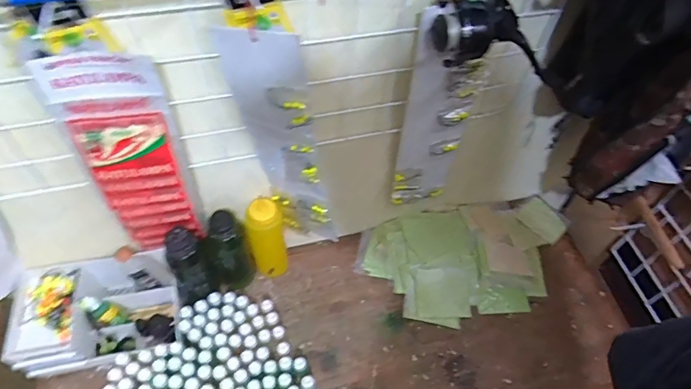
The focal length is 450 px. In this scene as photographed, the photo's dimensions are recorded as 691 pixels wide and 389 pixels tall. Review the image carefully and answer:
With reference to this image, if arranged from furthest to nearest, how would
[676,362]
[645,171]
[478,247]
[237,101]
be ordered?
[478,247], [645,171], [237,101], [676,362]

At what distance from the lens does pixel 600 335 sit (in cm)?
78.7

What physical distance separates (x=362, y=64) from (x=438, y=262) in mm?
430

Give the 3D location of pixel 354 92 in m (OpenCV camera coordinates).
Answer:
(0.012, -0.134, 0.594)

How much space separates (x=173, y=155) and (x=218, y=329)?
1.050ft

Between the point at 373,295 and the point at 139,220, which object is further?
the point at 373,295

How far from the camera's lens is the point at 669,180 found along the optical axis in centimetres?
59.8

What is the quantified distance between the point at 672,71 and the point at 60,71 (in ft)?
2.262

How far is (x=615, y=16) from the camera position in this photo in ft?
1.693

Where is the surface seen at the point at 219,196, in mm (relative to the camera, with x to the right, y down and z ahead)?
(-199, 3, 716)

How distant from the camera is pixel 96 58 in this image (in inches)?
17.66

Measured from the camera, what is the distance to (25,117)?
50.0 centimetres

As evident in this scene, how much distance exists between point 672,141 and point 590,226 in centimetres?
40.8

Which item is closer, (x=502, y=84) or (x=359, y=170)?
(x=502, y=84)

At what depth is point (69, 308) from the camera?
698 mm

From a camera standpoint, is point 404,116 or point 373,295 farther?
point 373,295

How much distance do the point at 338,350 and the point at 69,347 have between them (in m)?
0.406

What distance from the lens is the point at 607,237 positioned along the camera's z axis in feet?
2.966

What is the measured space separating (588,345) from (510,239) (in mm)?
224

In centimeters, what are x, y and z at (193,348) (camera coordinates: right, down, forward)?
(-24.2, 24.5, 71.7)

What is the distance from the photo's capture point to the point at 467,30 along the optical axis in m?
0.488

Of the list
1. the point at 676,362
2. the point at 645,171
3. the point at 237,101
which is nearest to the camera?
the point at 676,362

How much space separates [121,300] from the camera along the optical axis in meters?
0.770
